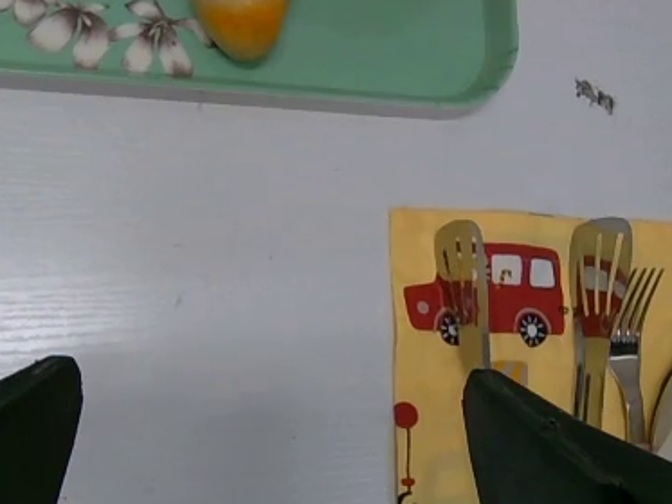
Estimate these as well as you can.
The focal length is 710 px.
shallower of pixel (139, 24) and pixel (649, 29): pixel (139, 24)
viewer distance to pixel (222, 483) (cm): 32.5
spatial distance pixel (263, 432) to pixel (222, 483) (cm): 3.1
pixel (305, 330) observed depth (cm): 35.0
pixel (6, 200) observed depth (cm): 31.1
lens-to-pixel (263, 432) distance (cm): 33.5
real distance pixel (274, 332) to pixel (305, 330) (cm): 1.6
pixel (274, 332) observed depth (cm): 34.5
